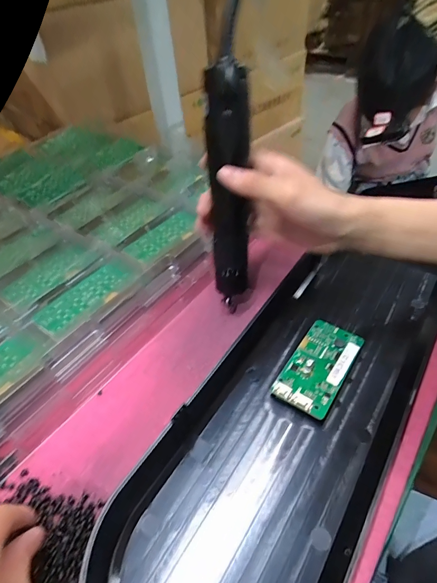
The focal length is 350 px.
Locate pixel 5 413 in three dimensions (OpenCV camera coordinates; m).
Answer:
(-0.158, 0.090, 0.260)

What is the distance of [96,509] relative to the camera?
0.252 metres

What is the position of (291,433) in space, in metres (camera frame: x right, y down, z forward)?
(0.058, 0.112, 0.277)

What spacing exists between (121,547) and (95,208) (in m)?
0.380

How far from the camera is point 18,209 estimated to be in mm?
474

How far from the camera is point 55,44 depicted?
886 mm

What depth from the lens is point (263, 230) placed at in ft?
1.123

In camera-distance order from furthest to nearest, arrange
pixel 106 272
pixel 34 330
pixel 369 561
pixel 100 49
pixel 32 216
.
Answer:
1. pixel 100 49
2. pixel 32 216
3. pixel 106 272
4. pixel 34 330
5. pixel 369 561

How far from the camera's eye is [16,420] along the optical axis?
270mm

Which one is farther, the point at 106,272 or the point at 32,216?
the point at 32,216

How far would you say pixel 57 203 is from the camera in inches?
18.77

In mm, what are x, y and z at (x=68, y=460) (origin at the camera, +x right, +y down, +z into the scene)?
(-120, 135, 280)

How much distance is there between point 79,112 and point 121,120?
0.406 ft

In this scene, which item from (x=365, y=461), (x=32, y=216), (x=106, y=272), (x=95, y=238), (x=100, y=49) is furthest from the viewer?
(x=100, y=49)

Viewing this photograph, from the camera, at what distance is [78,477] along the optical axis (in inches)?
10.63

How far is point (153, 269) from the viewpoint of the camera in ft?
1.172

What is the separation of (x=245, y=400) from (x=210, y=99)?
0.802ft

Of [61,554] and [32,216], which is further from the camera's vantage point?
[32,216]

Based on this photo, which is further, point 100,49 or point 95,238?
point 100,49

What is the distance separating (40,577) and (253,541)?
136 millimetres

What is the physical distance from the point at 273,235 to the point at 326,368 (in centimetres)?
13.3

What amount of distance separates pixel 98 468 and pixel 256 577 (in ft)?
0.446

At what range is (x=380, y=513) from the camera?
0.241 metres
